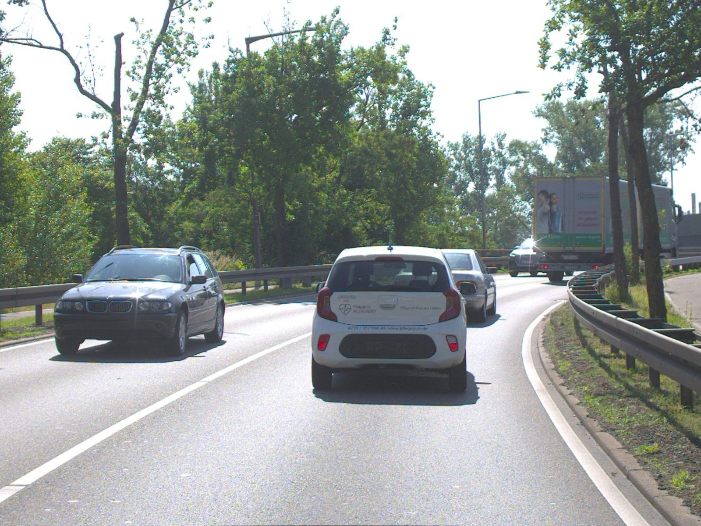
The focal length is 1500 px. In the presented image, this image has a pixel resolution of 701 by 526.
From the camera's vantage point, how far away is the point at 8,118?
35360 mm

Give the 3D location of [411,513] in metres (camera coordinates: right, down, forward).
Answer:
(0.34, 1.40, 8.45)

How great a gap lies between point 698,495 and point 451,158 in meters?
58.3

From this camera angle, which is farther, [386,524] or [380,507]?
[380,507]

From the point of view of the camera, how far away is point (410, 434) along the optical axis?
39.4 ft

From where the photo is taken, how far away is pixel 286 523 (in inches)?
320

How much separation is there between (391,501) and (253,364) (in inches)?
386

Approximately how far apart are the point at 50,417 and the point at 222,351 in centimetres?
770

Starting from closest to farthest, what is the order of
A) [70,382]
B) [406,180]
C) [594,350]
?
[70,382]
[594,350]
[406,180]

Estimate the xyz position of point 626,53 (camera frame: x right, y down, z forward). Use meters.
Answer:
(3.75, -2.84, 20.49)

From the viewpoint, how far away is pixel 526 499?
8.86m

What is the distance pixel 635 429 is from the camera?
1145cm

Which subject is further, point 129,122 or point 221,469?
point 129,122

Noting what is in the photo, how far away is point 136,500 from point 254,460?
67.6 inches

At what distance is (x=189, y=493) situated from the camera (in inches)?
356

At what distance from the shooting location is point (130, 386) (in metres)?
15.8

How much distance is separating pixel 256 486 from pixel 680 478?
260 cm

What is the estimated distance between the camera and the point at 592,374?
15.9 meters

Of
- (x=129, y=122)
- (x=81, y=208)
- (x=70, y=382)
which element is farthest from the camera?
(x=81, y=208)

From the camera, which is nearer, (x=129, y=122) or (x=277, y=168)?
(x=129, y=122)

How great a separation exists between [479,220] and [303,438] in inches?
2486

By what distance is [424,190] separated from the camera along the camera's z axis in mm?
60643

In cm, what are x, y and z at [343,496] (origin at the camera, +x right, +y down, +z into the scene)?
(-4, 138, 895)
